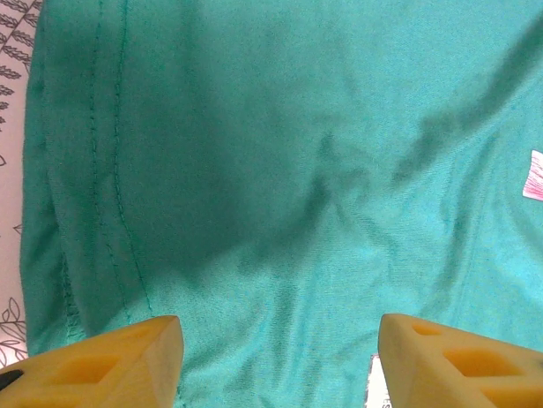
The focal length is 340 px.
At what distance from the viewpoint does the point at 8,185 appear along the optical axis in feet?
0.319

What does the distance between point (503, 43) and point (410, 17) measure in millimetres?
52

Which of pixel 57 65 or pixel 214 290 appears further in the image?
pixel 214 290

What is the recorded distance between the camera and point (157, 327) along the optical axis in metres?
0.082

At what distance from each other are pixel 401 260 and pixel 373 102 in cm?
6.7

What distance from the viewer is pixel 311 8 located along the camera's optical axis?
0.396 feet

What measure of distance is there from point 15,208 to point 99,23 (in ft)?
0.193

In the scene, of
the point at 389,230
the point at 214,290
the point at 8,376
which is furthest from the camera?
the point at 389,230

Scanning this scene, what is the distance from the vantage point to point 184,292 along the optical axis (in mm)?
117

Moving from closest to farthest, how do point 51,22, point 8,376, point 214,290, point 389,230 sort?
point 8,376 → point 51,22 → point 214,290 → point 389,230

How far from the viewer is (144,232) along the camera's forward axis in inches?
4.34

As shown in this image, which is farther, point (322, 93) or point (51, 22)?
point (322, 93)

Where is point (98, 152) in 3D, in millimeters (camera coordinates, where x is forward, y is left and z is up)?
(103, 52, 16)

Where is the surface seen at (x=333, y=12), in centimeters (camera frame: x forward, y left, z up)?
(12.3, -2.3, 6.9)

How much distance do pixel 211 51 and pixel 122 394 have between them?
0.098 metres

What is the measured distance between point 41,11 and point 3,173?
0.046 meters

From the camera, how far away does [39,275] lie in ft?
0.335

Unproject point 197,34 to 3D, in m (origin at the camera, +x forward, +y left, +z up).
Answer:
(0.109, 0.024, 0.054)

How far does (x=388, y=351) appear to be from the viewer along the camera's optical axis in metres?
0.087

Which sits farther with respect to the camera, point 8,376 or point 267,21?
point 267,21

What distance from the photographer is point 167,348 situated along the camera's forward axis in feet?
0.270

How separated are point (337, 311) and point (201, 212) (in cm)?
6.8

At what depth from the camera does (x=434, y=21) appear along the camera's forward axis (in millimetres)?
138
